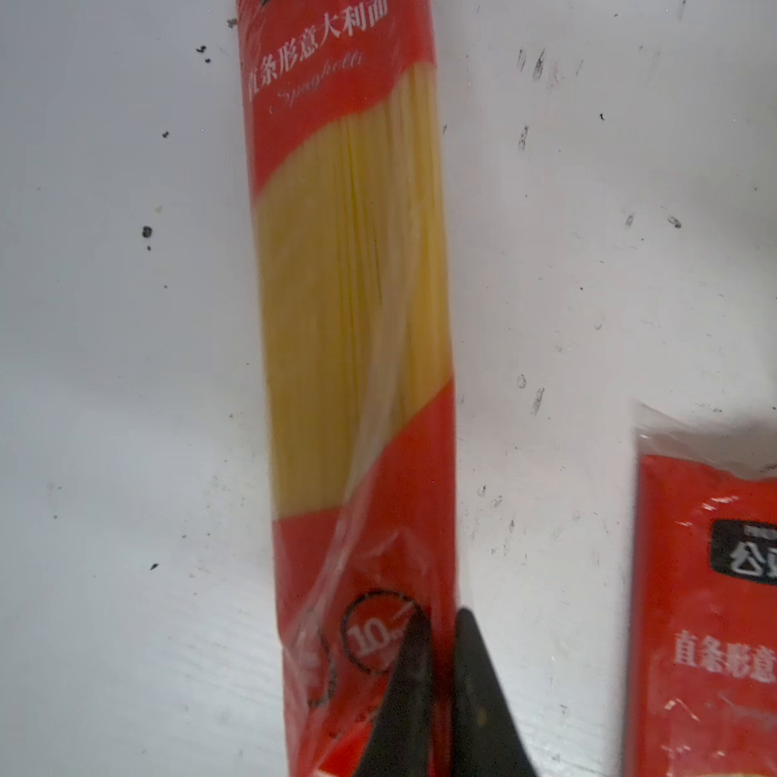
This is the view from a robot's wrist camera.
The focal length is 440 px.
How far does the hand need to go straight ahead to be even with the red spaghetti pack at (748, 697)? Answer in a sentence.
The approach-axis offset between the TCP and the red spaghetti pack at (748, 697) is 43 mm.
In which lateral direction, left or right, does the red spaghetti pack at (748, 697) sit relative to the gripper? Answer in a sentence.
With respect to the fingers, the red spaghetti pack at (748, 697) is located on the right.
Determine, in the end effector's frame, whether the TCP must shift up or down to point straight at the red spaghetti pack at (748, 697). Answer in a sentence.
In gripper coordinates, pointing straight at the red spaghetti pack at (748, 697) requires the gripper to move down.
